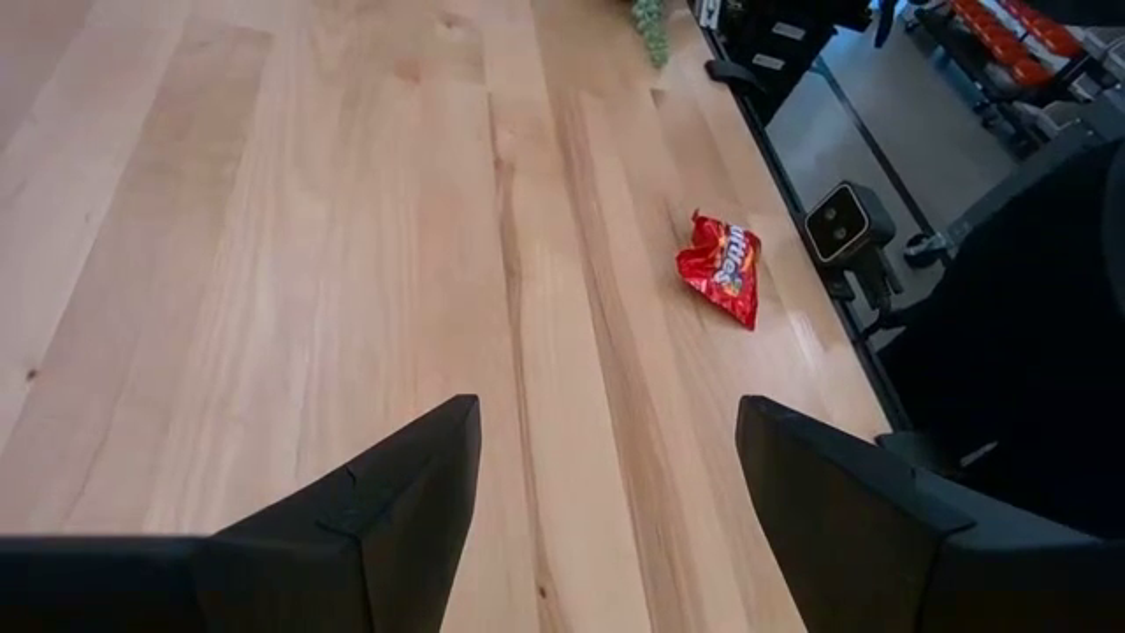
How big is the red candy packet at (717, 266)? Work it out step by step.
Actual span ≈ 5.4 cm
Endpoints: (680, 252), (756, 282)
Span in pixels = √((756 - 680)² + (282 - 252)²) = 82 px
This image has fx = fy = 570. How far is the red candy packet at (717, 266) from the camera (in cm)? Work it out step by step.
Depth = focal length × actual span / span in pixels = 570 × 5.4 / 82 = 37.5 cm
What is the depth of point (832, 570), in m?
0.077
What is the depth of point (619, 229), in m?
0.365
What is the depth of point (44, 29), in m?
0.309
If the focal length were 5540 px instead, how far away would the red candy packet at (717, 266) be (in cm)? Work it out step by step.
Depth = focal length × actual span / span in pixels = 5540 × 5.4 / 82 = 364.8 cm
